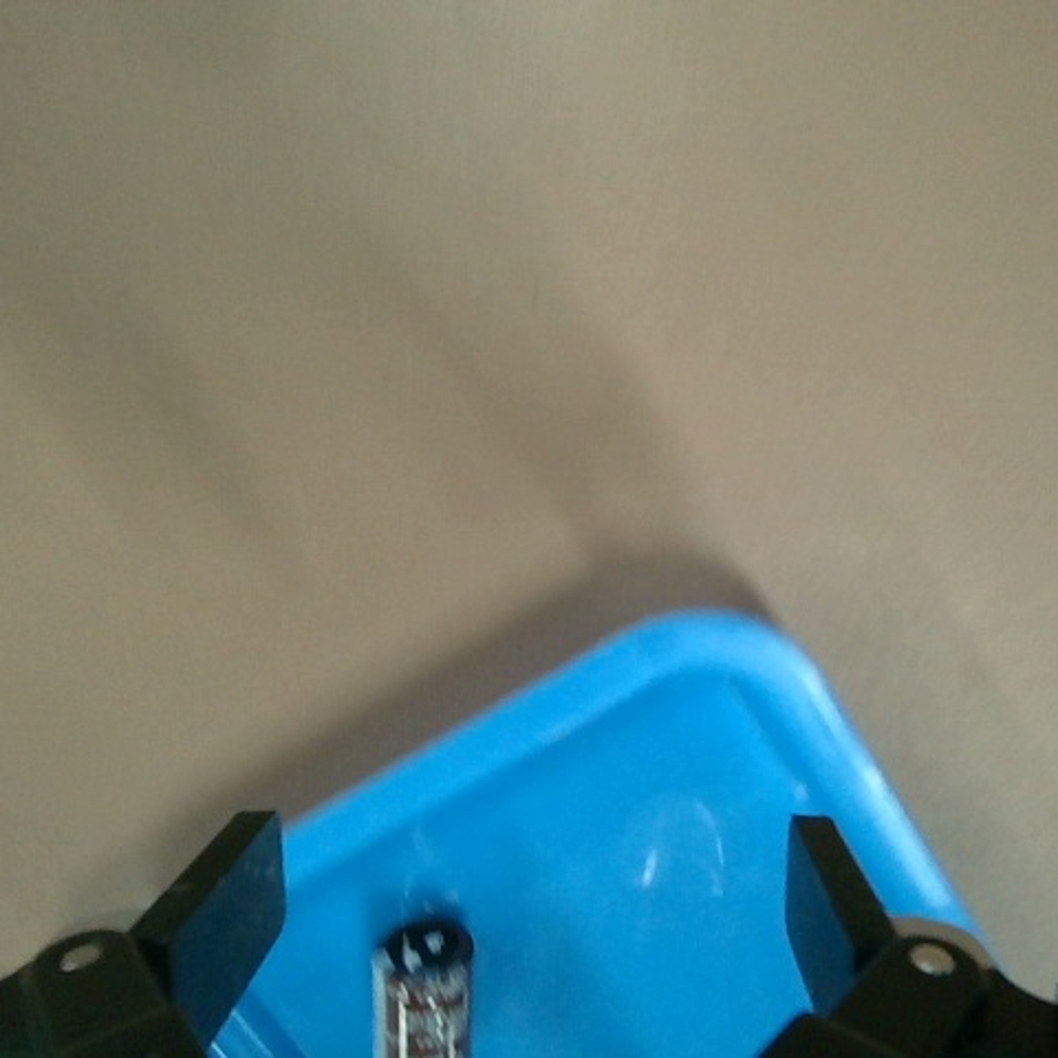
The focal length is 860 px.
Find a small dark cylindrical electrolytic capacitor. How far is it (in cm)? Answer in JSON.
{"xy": [419, 992], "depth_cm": 24.8}
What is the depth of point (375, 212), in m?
0.226
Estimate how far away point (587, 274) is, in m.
0.227
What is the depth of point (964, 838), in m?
0.258
